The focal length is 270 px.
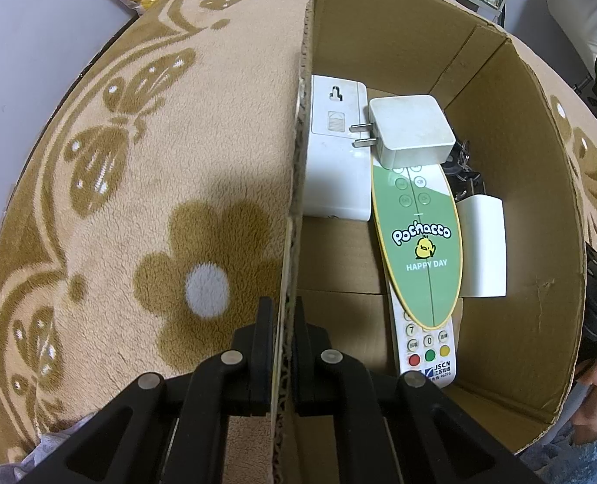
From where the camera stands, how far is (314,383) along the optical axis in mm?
69

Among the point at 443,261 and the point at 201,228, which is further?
the point at 201,228

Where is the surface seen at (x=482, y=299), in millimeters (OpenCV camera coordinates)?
(129, 41, 152)

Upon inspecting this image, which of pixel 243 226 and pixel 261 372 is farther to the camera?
pixel 243 226

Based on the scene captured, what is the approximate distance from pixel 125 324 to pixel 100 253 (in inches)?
2.39

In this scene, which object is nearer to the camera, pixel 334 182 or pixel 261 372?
pixel 261 372

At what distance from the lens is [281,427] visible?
5.9 cm

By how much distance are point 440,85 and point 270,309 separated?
0.714 feet

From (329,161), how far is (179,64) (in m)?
0.196

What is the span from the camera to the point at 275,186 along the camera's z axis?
18.1cm

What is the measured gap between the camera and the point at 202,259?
6.72 inches

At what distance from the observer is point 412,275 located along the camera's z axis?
0.148 metres

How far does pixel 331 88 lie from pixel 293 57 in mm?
71

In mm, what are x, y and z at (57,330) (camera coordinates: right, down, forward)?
(-205, 79, 151)

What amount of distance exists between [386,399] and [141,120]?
26.3 cm

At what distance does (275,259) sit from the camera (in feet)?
0.560

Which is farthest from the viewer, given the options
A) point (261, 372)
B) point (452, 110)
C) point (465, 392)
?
point (452, 110)

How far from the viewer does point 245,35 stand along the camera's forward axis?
0.214m

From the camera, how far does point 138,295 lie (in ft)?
0.537

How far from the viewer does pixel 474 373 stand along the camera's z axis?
141mm

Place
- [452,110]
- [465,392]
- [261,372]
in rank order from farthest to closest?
[452,110], [465,392], [261,372]

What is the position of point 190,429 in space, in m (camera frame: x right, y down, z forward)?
(-0.023, 0.042, 0.046)

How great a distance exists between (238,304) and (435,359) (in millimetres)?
132
